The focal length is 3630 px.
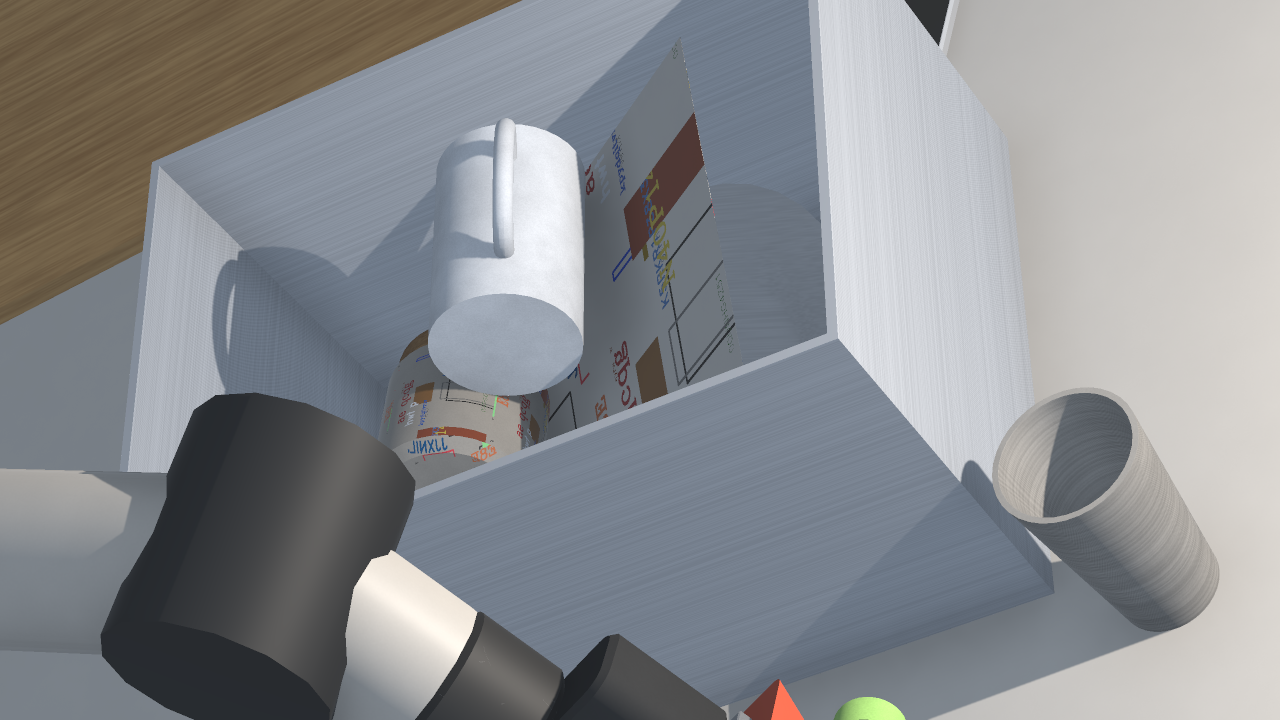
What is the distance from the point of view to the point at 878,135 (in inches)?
68.60

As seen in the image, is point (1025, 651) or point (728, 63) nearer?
point (1025, 651)

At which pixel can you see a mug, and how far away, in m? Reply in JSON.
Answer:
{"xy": [508, 260], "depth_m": 1.766}

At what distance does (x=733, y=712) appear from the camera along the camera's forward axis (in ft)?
5.922

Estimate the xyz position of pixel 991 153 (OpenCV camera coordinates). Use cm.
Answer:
(18.4, -10.8, 189.9)

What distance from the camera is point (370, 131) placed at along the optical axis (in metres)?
1.918

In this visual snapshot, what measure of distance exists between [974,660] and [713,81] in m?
0.347

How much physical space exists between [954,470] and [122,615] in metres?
0.552

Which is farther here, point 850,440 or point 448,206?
point 448,206

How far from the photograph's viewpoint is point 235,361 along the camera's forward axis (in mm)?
1937

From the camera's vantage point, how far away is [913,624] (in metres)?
1.759

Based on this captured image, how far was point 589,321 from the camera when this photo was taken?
1843mm

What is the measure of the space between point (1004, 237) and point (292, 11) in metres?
1.832

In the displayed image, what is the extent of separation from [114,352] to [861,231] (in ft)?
2.329

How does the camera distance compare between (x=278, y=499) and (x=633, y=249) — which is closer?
(x=278, y=499)

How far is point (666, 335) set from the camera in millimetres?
1760

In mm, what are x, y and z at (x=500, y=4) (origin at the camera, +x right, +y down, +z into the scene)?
(-132, -335, 3427)

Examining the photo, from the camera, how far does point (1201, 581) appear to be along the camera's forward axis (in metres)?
1.678
